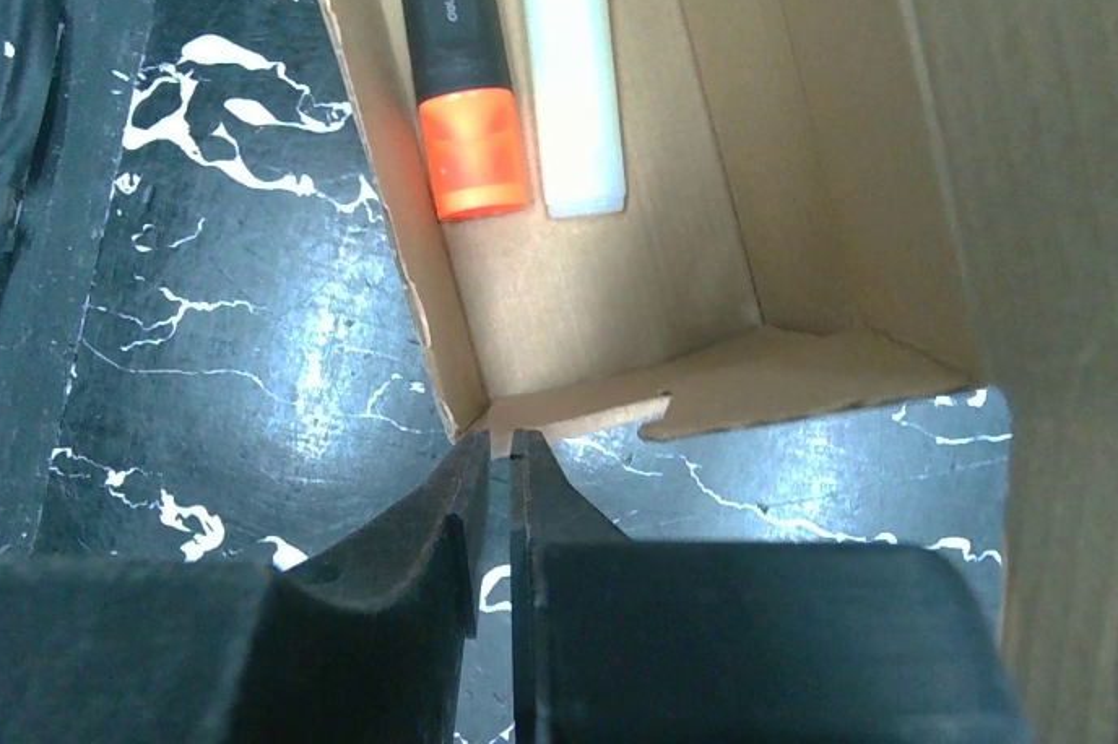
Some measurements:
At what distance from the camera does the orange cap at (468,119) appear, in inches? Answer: 7.7
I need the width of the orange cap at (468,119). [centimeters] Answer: 2.7
